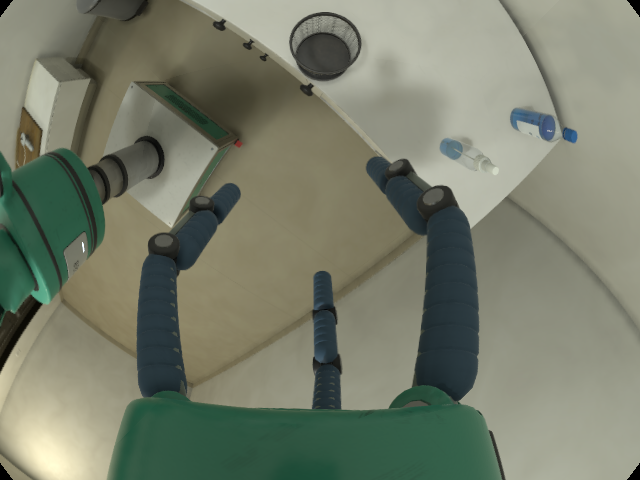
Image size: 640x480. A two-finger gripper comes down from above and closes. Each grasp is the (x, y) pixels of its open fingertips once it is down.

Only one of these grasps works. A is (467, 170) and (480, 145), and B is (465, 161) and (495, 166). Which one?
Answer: B

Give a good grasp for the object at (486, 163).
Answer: [[476, 176], [485, 149]]

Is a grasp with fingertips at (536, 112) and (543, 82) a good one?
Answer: No

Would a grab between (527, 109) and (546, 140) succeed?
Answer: Yes

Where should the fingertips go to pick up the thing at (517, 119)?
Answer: [[535, 143], [539, 106]]

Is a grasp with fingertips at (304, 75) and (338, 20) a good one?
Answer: Yes

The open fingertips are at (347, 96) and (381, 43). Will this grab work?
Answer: No

